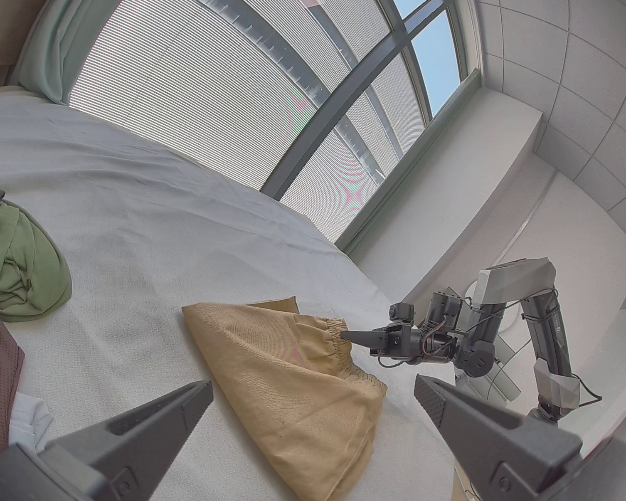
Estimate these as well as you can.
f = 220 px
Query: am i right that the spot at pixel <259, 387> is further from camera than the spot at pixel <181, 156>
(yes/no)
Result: No.
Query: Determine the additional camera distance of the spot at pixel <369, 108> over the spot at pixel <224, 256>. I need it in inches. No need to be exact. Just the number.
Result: 43
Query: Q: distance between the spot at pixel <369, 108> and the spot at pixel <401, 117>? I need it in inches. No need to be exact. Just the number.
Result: 19
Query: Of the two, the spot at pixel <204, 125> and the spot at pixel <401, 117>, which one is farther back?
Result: spot at pixel <401, 117>
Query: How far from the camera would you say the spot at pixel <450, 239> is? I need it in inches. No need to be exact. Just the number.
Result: 72
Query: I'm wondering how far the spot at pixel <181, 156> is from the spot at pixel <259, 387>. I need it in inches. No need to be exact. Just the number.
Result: 41
